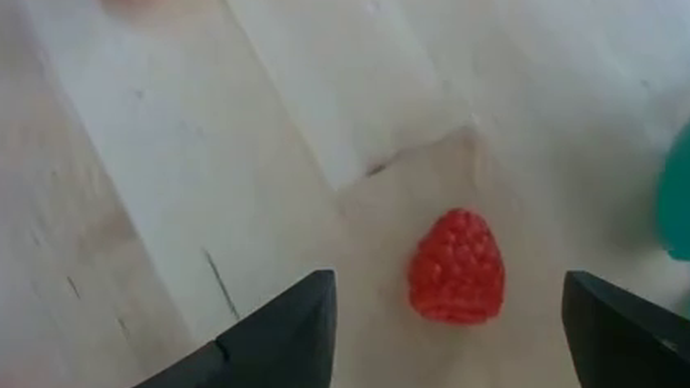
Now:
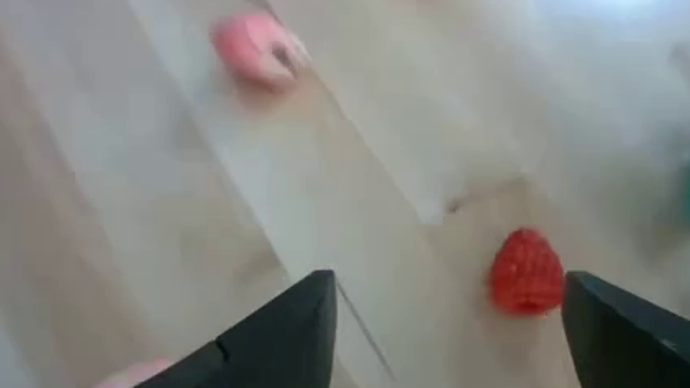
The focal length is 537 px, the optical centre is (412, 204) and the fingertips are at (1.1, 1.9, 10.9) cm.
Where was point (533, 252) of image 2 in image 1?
[465, 250]
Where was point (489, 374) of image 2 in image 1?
out of view
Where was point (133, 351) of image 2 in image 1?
out of view
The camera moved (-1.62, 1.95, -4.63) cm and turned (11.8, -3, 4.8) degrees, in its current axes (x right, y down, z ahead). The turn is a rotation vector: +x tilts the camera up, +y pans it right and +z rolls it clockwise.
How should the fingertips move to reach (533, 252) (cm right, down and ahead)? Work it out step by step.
Same point in image 1: (465, 250)
Lens distortion: small
With the camera's turn undone = (465, 250) rotated by (-11.8, 3, -4.8) degrees = (505, 360)
Shift in y = 360 - 252 = 108 px
Pixels from centre = 360 - 204 = 156 px
Depth = (focal length × move down - pixels from centre × move ahead) / shift = (537 × 1.95 - 156 × (-4.63)) / 108 = (1047.15 - (-722.28)) / 108 = 1769.43 / 108 = 16.4 cm
Right of the camera = (x - centre x) × depth / focal length = (533 - 412) × 16.4 / 537 = 3.7 cm
Down from the camera = (y - centre y) × depth / focal length = (252 - 204) × 16.4 / 537 = 1.5 cm
Offset = (right, down, depth) - fingertips = (3.7, 1.5, 16.4) - (1.1, 1.9, 10.9) = (2.6, -0.4, 5.5) cm
Is that point where the fingertips would close? no
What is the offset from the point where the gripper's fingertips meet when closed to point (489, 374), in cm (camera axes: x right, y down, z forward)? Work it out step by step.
Same point in image 1: out of view, so can't triangulate
Estimated depth ≈ 16.7 cm
Right of the camera = (x - centre x) × depth / focal length = (489 - 412) × 16.7 / 537 = 2.4 cm
Down from the camera = (y - centre y) × depth / focal length = (374 - 204) × 16.7 / 537 = 5.3 cm
Offset = (right, down, depth) - fingertips = (2.4, 5.3, 16.7) - (1.1, 1.9, 10.9) = (1.3, 3.4, 5.8) cm
Is that point where the fingertips would close? no
